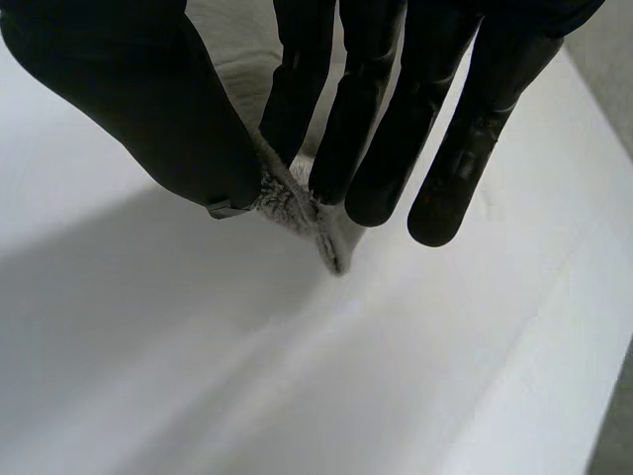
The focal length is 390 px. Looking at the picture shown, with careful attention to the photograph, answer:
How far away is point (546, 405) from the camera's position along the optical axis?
331 mm

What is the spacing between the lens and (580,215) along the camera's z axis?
45.4cm

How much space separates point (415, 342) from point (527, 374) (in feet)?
0.42

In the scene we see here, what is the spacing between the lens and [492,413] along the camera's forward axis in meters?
0.30

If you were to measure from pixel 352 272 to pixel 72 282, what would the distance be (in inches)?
6.45

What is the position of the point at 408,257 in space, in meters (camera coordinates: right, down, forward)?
(0.073, 0.018, 0.297)

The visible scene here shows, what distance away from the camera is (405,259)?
0.29m

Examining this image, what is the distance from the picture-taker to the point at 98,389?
17.8cm

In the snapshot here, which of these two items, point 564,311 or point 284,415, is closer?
point 284,415

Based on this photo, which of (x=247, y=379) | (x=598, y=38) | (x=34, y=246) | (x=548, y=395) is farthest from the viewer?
(x=598, y=38)

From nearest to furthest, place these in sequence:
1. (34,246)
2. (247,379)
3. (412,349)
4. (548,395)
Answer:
(34,246) → (247,379) → (412,349) → (548,395)

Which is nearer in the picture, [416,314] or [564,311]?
[416,314]

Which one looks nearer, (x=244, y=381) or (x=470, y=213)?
(x=244, y=381)

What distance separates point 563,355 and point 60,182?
0.42 metres

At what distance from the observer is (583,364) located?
1.227ft

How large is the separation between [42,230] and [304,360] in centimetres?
15.3

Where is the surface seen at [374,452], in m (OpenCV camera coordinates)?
(0.038, 0.135, 0.240)

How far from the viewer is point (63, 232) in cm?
18.6

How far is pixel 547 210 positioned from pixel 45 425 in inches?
18.08

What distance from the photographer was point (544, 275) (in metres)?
0.38

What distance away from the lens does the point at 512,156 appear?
41.1 cm

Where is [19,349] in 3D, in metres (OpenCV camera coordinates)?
(-0.128, 0.050, 0.168)

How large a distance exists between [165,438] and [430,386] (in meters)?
0.18
